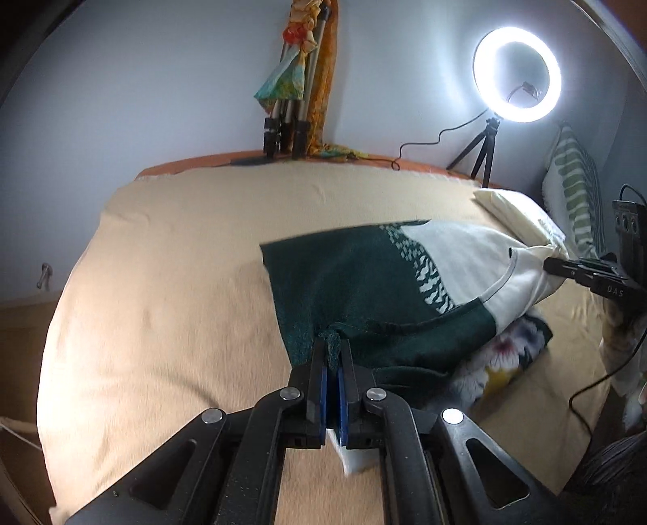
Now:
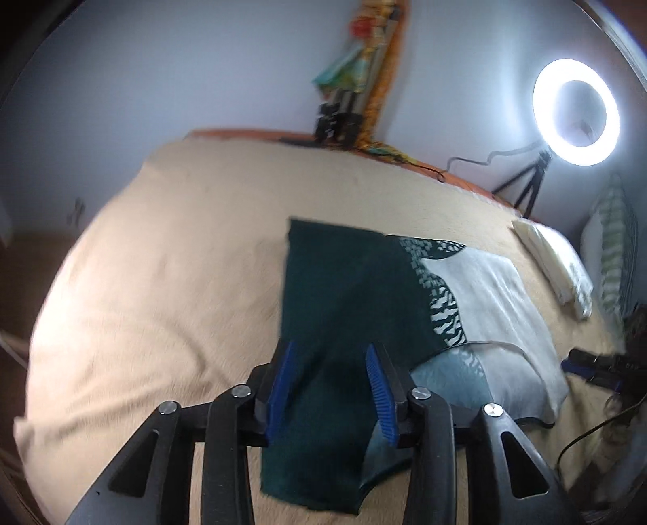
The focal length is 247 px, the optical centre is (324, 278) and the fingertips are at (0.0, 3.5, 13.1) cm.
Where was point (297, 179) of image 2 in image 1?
[258, 200]
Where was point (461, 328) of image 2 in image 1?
[446, 294]
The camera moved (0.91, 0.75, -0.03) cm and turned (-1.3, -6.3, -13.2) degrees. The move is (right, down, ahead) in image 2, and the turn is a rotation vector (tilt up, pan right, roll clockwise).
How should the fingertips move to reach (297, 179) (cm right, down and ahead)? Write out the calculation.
Same point in image 1: (258, 200)
Lens distortion: small
With the camera's turn undone = (258, 200) rotated by (1.3, 6.3, 13.2) degrees = (306, 186)
Shift in x = 306 − 297 = 9 px, too small to triangulate
Depth ≈ 29.2 cm
Right of the camera ≈ -3.4 cm
Down from the camera ≈ -12.4 cm
From the fingertips = (right, down, depth) − fingertips = (-3.4, -12.4, 29.2) − (0.0, 3.5, 13.1) = (-3.4, -15.9, 16.1) cm
Is that point where the fingertips would close? no
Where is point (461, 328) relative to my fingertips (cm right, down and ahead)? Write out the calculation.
Same point in image 1: (446, 294)
Lens distortion: too large to triangulate
Depth ≈ 18.6 cm
Right of the camera ≈ 11.8 cm
Down from the camera ≈ 4.3 cm
From the fingertips = (right, down, depth) − fingertips = (11.8, 4.3, 18.6) − (0.0, 3.5, 13.1) = (11.8, 0.8, 5.5) cm
Is that point where the fingertips would close? no
